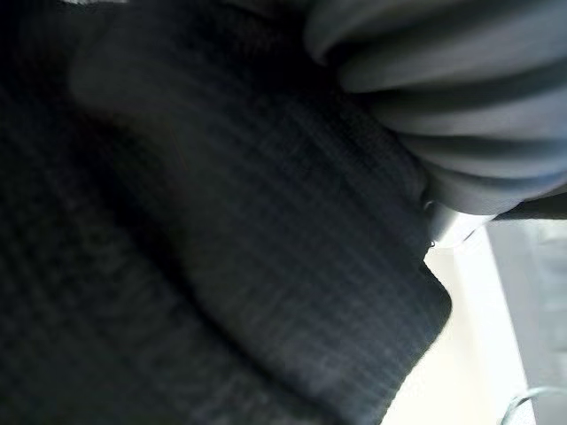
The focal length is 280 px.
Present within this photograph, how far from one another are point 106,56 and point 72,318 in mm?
51

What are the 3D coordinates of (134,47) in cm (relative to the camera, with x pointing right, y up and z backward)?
(-2.6, 3.0, -4.6)

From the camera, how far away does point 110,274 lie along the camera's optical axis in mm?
61

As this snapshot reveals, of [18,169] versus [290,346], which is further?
[290,346]

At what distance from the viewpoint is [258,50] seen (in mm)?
52

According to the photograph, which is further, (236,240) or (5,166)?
(236,240)

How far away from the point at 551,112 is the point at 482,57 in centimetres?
2.4

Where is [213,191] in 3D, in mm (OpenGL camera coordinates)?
(-20, 9, -69)

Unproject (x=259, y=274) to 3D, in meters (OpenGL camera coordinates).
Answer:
(-0.008, -0.012, -0.069)

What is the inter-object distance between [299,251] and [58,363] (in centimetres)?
5.6

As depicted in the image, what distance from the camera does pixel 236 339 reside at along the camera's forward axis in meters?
0.067

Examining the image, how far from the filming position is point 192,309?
66mm

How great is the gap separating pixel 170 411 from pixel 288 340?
3.0 cm

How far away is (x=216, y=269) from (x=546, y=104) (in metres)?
0.087

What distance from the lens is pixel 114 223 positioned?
43 mm

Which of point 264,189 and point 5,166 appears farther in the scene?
point 264,189

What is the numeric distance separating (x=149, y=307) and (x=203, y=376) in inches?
0.76

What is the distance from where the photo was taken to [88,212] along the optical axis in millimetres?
43

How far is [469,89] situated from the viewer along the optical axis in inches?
2.70

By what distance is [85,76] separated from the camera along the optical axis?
0.050m

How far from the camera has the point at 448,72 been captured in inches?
2.55
